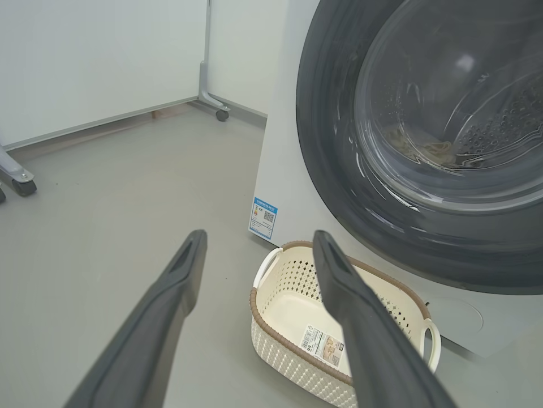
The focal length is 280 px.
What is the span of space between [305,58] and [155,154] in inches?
31.26

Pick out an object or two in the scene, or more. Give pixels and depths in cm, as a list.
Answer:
- white partition (68, 56): 82.4 cm

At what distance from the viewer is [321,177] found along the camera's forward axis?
509mm

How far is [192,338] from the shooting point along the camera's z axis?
0.531 m

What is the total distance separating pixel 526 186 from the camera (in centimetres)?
39.2

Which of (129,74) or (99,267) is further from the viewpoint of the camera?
(129,74)

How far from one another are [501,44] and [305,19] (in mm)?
270

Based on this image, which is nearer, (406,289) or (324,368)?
(324,368)

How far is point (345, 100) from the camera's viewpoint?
46.0 cm

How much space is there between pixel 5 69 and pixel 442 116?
109.1 cm

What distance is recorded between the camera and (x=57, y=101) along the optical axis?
0.863 metres

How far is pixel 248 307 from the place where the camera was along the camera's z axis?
60.1 cm

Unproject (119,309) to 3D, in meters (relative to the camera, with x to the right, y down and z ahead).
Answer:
(-0.311, 0.216, 0.551)

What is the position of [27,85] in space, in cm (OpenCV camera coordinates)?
(-74.4, -36.3, 77.3)

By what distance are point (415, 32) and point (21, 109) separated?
41.85 inches

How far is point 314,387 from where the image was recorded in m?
0.436

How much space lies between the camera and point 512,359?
1.985ft

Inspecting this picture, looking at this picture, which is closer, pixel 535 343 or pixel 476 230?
pixel 476 230
